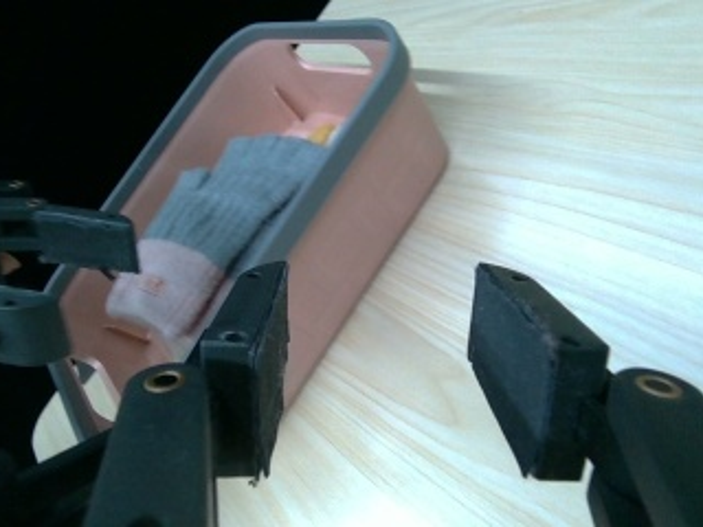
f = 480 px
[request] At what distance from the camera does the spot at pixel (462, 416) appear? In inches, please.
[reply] The spot at pixel (462, 416) sits about 9.0 in away.
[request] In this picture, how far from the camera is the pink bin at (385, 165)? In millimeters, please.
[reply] It's 260 mm away.
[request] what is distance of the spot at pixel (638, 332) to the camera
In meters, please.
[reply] Its depth is about 0.205 m.
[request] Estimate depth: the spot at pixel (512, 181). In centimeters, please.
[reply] Its depth is about 27.4 cm.
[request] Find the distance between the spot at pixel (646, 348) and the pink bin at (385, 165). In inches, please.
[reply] Around 5.8 in, point to point.
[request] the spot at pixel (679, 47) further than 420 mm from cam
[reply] No
